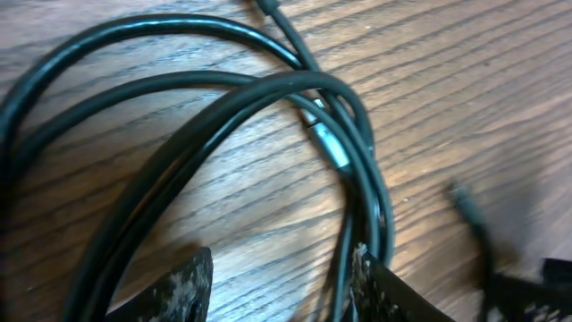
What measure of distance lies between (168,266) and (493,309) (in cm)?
19.6

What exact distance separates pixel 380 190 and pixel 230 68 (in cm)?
7.8

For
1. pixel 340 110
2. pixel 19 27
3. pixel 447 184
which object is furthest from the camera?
pixel 447 184

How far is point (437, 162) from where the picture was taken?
5.91 inches

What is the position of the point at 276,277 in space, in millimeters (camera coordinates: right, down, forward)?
(-4, 46, 115)

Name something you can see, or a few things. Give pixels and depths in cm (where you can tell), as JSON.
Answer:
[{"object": "looped cables", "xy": [223, 109]}, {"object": "silver plug", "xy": [327, 146], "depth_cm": 11.5}]

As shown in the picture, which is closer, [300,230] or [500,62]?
[300,230]

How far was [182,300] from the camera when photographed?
0.070 m

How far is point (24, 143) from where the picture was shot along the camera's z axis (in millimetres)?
78

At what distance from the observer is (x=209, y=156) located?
3.96 inches

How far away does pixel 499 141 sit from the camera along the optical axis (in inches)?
6.76

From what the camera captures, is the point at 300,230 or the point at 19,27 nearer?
the point at 19,27

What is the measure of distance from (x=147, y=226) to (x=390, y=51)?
122 mm

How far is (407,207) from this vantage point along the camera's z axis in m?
0.143

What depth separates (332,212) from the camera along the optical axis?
124 mm

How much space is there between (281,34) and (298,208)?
6.7cm

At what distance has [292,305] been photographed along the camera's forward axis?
0.120 m

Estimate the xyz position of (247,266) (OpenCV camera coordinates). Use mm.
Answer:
(-15, 40, 110)
